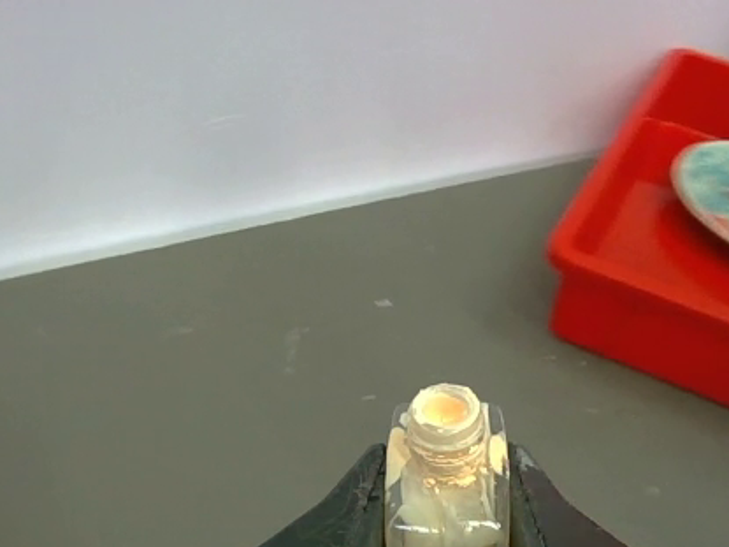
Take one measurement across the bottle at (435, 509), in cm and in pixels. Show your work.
Physical size ≈ 2.0 cm
Edge pixels: (387, 509), (508, 509)
Size in the image = 508 − 387 = 121 px
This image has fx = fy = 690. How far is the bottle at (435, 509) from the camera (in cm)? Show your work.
Depth = focal length × physical size ÷ size in the image = 690 × 2.0 ÷ 121 = 11.4 cm
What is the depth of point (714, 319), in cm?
40.4
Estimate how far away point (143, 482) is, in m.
0.37
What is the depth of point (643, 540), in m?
0.38
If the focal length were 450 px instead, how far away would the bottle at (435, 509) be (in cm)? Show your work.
Depth = focal length × physical size ÷ size in the image = 450 × 2.0 ÷ 121 = 7.4 cm
